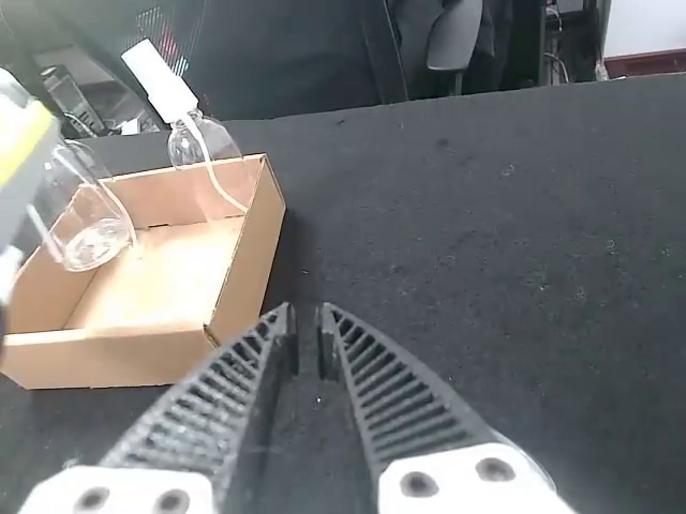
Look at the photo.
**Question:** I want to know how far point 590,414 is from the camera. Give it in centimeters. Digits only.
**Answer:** 21.5

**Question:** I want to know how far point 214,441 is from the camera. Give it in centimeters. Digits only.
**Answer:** 8.7

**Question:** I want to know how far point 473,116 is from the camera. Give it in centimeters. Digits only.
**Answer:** 39.7

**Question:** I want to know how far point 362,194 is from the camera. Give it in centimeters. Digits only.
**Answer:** 36.5

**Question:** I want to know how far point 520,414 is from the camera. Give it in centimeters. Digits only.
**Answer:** 22.2

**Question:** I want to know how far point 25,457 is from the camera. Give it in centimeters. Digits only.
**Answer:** 27.4

